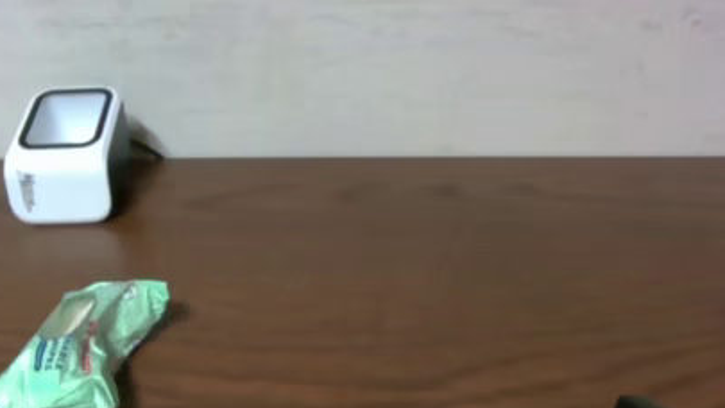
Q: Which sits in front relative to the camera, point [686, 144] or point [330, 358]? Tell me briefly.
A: Comparing point [686, 144] with point [330, 358], the nearer to the camera is point [330, 358].
